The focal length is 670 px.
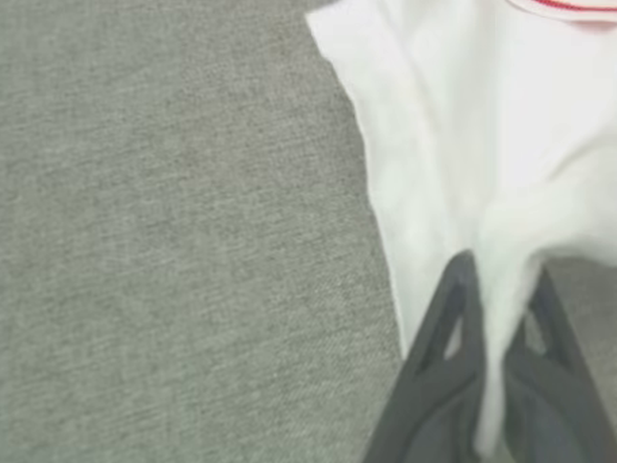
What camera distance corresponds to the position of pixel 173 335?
0.535ft

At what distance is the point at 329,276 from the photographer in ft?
0.528

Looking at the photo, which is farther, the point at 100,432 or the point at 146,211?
the point at 146,211

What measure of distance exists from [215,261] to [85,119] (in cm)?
6.5

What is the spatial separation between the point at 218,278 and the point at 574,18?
0.112 metres

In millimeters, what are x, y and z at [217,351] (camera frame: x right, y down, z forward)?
(-19, 26, 159)

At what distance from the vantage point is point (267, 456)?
0.472 feet

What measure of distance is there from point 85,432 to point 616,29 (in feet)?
0.508

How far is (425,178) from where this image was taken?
14.9 cm

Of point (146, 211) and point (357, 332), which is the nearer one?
point (357, 332)

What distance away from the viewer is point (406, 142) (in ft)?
0.509

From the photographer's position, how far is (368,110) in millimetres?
164

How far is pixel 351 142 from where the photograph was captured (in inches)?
7.13

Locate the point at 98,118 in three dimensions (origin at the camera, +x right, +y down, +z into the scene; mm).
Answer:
(-55, -31, 206)

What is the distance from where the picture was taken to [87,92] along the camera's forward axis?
213mm

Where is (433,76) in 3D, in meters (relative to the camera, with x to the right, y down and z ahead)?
(0.030, -0.039, 0.162)

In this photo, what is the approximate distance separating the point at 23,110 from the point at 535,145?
14.5 centimetres

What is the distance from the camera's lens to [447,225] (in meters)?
0.140

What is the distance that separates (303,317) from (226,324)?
0.056ft
